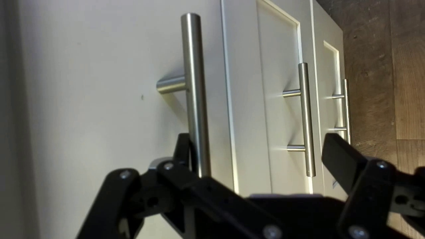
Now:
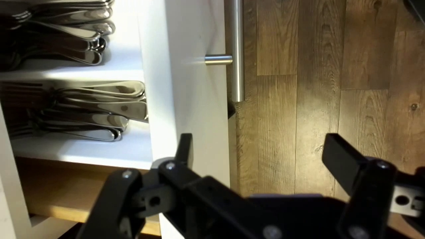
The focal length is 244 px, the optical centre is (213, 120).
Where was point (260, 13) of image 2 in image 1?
[398, 59]
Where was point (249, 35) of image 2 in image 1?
[381, 86]
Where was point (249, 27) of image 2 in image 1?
[382, 77]
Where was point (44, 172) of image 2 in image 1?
out of view
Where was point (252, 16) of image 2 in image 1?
[385, 64]
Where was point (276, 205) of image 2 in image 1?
on the gripper
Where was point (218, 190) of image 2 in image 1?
on the gripper
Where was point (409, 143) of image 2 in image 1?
out of view
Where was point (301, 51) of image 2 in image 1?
out of view
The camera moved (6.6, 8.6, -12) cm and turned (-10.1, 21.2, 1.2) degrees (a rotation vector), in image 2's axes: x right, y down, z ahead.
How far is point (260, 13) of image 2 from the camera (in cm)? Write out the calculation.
Match in image 1: (398, 59)
Lens distortion: small
Without the rotation = (398, 59) rotated by (10.1, -21.2, -1.2) degrees = (287, 23)
Shift in x = 287 - 260 = 27 px
Pixels from centre = 287 - 213 = 74 px
Depth = (focal length * move right - pixels from centre * move ahead) / shift = (244 * 6.6 - 74 * (-12)) / 27 = (1610.4 - (-888)) / 27 = 2498.4 / 27 = 92.5 cm
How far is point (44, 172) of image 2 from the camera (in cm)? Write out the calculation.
Match in image 1: out of view, so can't triangulate
Estimated depth ≈ 30.3 cm
